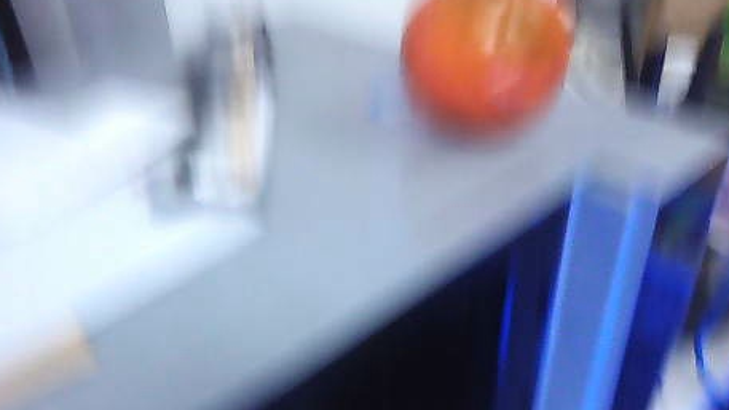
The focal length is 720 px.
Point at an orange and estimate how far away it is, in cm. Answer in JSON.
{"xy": [484, 48], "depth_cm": 30.0}
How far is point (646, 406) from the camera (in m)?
0.42
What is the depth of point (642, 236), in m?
0.31
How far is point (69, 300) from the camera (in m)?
0.24
